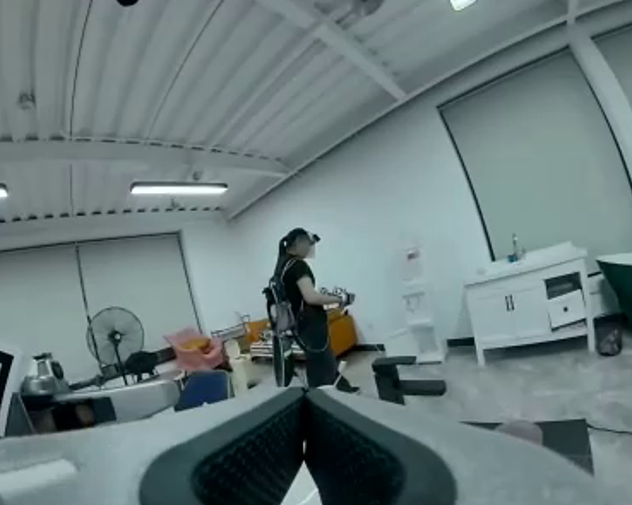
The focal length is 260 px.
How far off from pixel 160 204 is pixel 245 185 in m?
1.43

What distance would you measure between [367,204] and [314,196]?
0.84 m

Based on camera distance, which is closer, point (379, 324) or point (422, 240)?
point (422, 240)

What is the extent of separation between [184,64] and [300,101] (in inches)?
47.75

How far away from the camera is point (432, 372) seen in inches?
84.44

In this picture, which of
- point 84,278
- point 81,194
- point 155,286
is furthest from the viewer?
point 155,286

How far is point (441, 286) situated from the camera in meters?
2.60

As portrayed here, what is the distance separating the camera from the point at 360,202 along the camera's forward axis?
314.7 centimetres

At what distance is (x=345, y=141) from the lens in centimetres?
318.5

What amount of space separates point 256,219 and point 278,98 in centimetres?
243.1

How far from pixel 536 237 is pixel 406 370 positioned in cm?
182.0

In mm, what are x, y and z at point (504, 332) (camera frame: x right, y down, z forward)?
(1568, 655, 1825)

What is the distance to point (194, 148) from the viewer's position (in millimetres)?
2611

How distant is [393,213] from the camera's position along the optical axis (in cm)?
289.2

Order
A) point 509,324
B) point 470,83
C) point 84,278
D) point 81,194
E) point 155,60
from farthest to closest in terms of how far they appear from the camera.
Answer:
1. point 84,278
2. point 81,194
3. point 470,83
4. point 509,324
5. point 155,60

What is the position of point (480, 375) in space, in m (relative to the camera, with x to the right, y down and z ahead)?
(1.358, 1.000, 1.797)

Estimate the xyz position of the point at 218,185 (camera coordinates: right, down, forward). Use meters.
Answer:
(-1.201, -0.833, 3.021)

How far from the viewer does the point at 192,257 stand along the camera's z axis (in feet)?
13.89

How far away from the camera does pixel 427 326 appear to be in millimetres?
2346

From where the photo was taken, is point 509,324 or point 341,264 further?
point 341,264

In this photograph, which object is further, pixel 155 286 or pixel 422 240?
pixel 155 286

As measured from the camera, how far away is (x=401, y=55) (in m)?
2.02

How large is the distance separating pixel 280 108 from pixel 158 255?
312.6 cm
